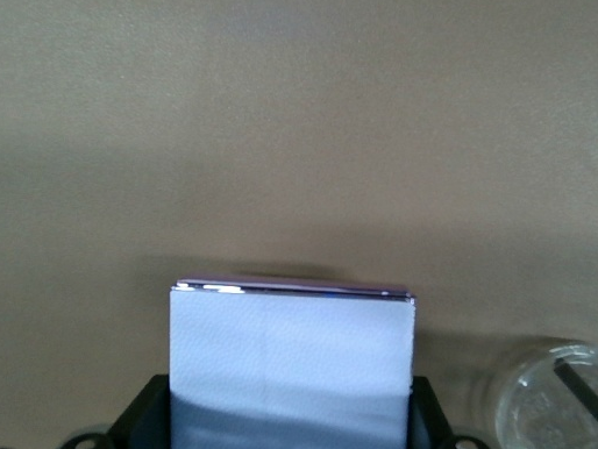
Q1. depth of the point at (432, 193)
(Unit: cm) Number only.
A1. 16.8

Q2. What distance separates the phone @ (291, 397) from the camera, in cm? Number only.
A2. 13.5

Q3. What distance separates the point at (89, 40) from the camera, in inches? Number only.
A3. 6.7

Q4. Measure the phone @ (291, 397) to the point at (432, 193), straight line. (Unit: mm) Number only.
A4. 89

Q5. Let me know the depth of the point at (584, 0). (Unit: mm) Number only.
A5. 154

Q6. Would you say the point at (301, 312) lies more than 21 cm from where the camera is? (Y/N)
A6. N

